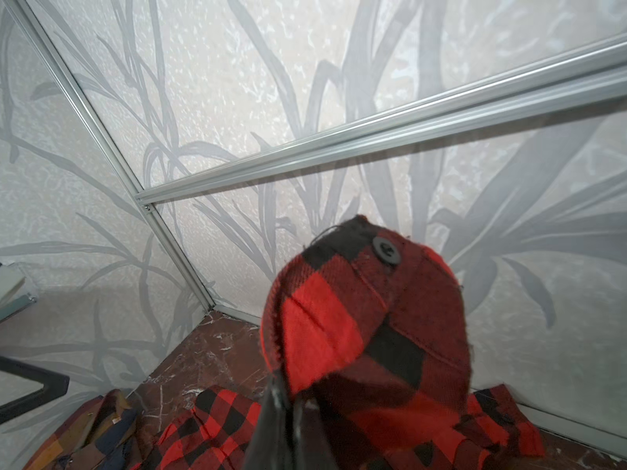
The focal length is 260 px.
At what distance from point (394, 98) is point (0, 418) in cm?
43.3

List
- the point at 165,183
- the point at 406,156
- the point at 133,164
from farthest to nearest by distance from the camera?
the point at 133,164
the point at 165,183
the point at 406,156

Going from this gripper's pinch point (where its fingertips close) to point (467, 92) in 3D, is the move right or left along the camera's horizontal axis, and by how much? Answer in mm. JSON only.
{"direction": "right", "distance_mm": 129}

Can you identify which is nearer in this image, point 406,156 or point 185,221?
point 406,156

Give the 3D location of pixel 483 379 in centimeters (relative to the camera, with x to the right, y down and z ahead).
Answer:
(24.9, 20.2, 42.4)

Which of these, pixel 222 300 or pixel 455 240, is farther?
pixel 222 300

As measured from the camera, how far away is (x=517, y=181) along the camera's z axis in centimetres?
27.1

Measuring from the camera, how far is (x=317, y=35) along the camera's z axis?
286 mm

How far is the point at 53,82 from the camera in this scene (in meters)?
0.578

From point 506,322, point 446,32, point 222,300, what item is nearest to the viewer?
point 446,32

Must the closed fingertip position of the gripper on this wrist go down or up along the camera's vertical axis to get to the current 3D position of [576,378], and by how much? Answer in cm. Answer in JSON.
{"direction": "down", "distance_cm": 10.7}

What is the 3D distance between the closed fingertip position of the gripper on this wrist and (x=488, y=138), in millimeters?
276

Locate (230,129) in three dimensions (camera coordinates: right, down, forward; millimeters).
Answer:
(-139, -163, 422)

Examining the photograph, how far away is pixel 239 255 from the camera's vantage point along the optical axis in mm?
630

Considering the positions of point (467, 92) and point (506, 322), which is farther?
point (506, 322)

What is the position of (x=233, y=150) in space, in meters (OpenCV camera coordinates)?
(-0.140, -0.137, 0.445)

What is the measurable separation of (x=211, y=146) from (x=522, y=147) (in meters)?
0.437

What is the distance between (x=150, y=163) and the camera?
2.021 feet

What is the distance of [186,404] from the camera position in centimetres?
56.0

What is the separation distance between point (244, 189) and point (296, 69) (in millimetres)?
228

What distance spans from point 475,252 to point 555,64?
18.7 centimetres

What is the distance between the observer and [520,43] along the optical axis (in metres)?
0.221

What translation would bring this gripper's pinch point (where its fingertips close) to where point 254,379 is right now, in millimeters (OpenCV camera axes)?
(-120, 241, 467)

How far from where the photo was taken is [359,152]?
0.300 m

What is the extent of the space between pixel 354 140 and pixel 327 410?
0.854ft

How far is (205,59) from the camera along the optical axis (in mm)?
373

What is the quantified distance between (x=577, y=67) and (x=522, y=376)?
0.358 meters
